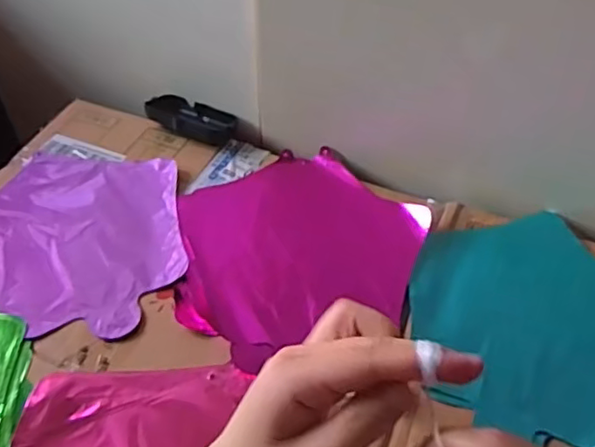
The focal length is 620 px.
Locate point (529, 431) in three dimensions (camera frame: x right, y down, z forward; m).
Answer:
(0.184, 0.166, 0.500)

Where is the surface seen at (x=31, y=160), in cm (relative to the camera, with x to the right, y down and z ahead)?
(-31.4, -7.4, 72.6)

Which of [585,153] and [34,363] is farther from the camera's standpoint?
[585,153]

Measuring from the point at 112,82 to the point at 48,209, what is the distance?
431mm

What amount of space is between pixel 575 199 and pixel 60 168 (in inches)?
22.53

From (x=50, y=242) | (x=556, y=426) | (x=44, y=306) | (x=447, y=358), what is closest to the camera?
(x=447, y=358)

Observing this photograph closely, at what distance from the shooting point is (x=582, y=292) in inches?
23.18

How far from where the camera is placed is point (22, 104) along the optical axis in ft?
3.289

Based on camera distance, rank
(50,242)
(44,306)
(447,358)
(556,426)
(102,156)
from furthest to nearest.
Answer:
1. (102,156)
2. (50,242)
3. (44,306)
4. (556,426)
5. (447,358)

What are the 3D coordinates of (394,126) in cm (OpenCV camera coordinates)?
(10.7, -10.9, 70.6)

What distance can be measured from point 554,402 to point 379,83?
1.201ft

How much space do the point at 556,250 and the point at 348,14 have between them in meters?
0.319

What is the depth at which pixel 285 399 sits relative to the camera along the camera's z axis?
25.6 centimetres

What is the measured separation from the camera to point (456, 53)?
0.680 metres

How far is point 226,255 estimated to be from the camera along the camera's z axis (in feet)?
2.011

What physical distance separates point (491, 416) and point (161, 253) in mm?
335

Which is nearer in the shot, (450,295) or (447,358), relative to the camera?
(447,358)

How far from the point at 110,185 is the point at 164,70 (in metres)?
0.413

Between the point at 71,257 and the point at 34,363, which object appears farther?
the point at 71,257

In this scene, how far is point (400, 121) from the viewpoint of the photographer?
705 millimetres

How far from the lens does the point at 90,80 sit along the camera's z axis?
1032 millimetres

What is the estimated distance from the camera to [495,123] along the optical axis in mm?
697

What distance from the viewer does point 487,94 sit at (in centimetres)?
69.1
